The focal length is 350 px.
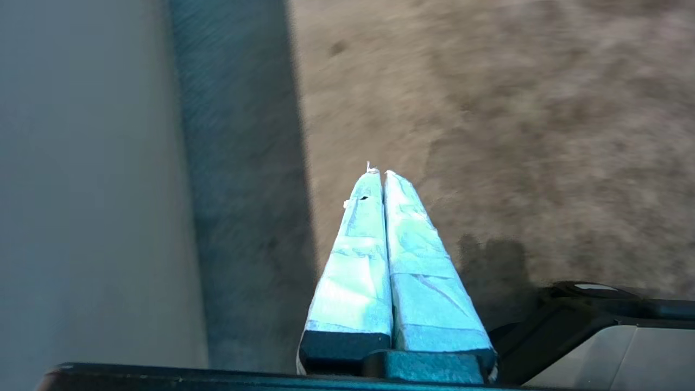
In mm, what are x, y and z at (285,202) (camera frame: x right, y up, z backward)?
(-98, -3, -560)

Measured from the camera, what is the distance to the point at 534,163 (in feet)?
1.803

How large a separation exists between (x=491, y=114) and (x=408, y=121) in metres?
0.130

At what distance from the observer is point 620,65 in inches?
21.17

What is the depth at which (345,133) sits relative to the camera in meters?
0.555

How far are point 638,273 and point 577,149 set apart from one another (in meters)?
0.221

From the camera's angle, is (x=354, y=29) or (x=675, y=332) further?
(x=354, y=29)

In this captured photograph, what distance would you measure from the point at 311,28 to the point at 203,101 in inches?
8.06

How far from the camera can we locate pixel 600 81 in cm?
54.0

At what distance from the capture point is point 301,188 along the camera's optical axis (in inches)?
22.01

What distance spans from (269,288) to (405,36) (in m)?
0.451

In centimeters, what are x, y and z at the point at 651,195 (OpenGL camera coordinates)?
(47.6, 0.8, -54.7)

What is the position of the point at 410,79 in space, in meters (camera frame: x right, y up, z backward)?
(0.098, 0.189, -0.548)

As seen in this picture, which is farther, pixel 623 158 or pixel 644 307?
pixel 623 158

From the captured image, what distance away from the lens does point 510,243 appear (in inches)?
21.96

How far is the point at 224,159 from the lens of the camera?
55.9 centimetres

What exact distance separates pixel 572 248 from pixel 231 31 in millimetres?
639

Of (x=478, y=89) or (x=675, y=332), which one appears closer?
(x=675, y=332)

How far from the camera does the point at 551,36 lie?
53.8cm

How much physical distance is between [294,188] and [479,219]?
29.8 cm

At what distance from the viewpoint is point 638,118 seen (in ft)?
1.775
